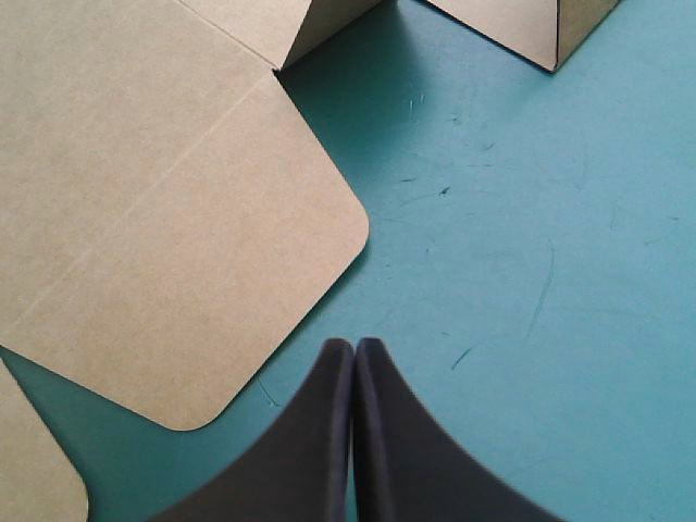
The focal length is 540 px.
the depth at pixel [411, 427]? I need it in mm. Answer in JSON. Answer: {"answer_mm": 82}
I'd like the distance from the camera to pixel [475, 274]. I need it in mm. Answer in JSON. Answer: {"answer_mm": 235}
For this image, is pixel [405, 260] less than 350 mm away from the camera? Answer in JSON. Answer: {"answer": true}
So how far away from us is pixel [53, 239] in this picture? I need it in mm. Answer in JSON. Answer: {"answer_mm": 246}
At what distance from the camera does pixel [484, 17] appear? I need it in mm. Answer in JSON. Answer: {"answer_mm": 294}
Could you estimate how far pixel [269, 111] is from the camera? I need it in mm. Answer in JSON. Answer: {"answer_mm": 273}
